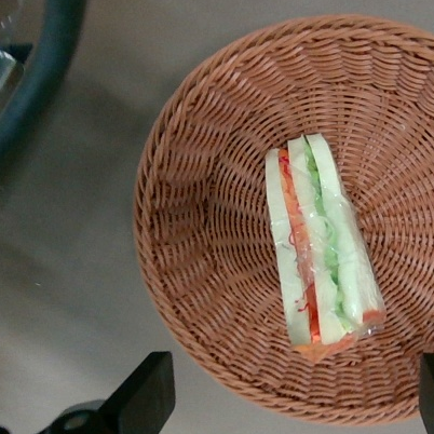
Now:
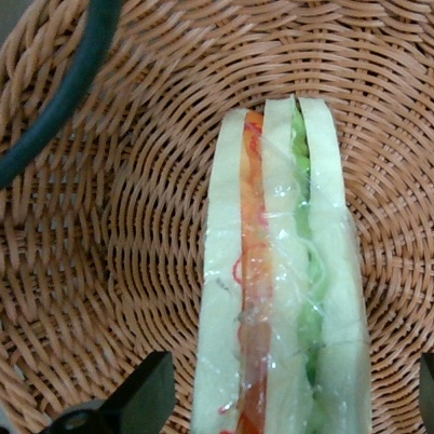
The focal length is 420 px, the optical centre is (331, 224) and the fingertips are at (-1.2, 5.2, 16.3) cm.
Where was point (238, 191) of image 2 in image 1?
[282, 198]
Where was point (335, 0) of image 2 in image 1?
[315, 72]
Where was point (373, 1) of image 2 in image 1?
[337, 68]
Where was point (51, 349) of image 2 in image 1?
[184, 284]
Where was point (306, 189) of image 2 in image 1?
[318, 189]
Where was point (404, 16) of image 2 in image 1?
[358, 73]
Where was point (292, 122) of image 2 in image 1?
[304, 152]
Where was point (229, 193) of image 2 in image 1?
[278, 200]
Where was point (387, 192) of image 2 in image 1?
[371, 179]
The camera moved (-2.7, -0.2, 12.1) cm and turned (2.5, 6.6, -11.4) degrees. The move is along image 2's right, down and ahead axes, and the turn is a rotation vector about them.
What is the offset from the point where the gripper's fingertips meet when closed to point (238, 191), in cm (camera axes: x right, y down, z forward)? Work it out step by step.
Same point in image 1: (282, 198)
Lens distortion: small, but there's too little parallax to triangulate reliably
Depth by eye ≈ 14.4 cm
Right of the camera = (x - centre x) * depth / focal length = (238 - 331) * 14.4 / 420 = -3.2 cm
Down from the camera = (y - centre y) * depth / focal length = (191 - 224) * 14.4 / 420 = -1.1 cm
Offset = (right, down, depth) - fingertips = (-3.2, -1.1, 14.4) - (-1.2, 5.2, 16.3) = (-2.0, -6.3, -1.9) cm
Would the fingertips close on that exact spot? no
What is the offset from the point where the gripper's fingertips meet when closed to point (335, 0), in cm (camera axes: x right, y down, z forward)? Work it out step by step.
Same point in image 1: (315, 72)
Lens distortion: small
With the camera's turn undone = (315, 72) rotated by (-2.5, -6.6, 11.4) degrees = (296, 86)
Disparity in y = 86 - 0 = 86 px
Pixels from centre = 86 - 224 = -138 px
Depth = (focal length * move down - pixels from centre * move ahead) / disparity = (420 * (-0.2) - (-138) * 12.1) / 86 = (-84 - (-1669.8)) / 86 = 1585.8 / 86 = 18.4 cm
Right of the camera = (x - centre x) * depth / focal length = (335 - 331) * 18.4 / 420 = 0.2 cm
Down from the camera = (y - centre y) * depth / focal length = (0 - 224) * 18.4 / 420 = -9.8 cm
Offset = (right, down, depth) - fingertips = (0.2, -9.8, 18.4) - (-1.2, 5.2, 16.3) = (1.4, -15.0, 2.1) cm
Would the fingertips close on that exact spot? no
